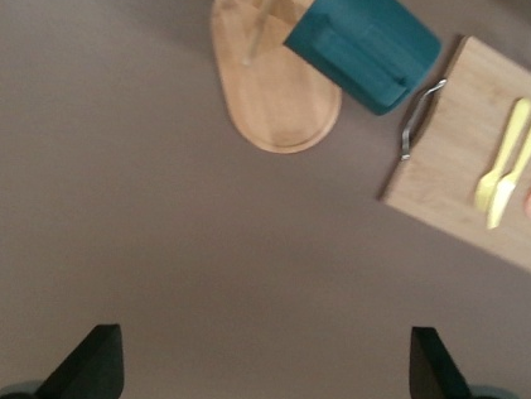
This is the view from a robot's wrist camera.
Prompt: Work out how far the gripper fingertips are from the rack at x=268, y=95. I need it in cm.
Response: 44.6cm.

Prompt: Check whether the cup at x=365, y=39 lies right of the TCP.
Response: Yes.

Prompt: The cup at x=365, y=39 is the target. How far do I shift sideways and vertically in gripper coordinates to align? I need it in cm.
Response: 5.7cm right, then 13.7cm up.

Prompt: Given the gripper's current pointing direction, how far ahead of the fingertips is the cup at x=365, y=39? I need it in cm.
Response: 18.8cm.

